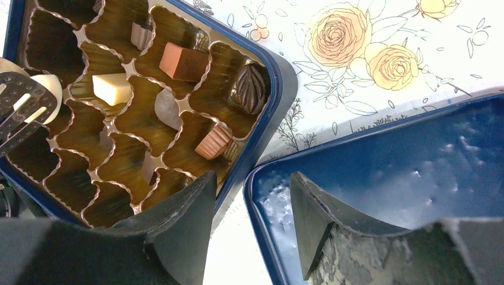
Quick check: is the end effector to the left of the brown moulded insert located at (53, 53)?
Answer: No
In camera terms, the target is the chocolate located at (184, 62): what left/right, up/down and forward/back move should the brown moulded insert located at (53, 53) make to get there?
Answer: 103 millimeters right; 15 millimeters down; 24 millimeters back
